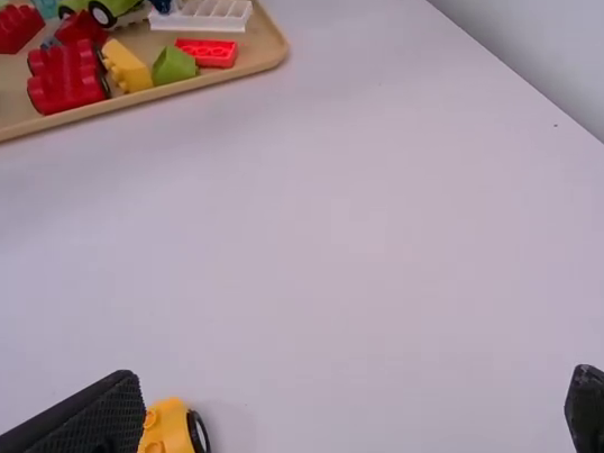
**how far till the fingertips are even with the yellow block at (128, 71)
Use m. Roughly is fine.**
Approximately 0.35 metres.

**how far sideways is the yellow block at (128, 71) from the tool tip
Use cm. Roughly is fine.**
21 centimetres to the left.

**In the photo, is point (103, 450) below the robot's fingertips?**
Yes.

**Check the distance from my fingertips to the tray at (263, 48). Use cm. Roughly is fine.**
Approximately 44 centimetres.

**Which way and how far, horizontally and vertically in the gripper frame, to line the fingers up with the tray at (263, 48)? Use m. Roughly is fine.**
0.09 metres to the left, then 0.04 metres up.

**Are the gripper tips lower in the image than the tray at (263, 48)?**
Yes.

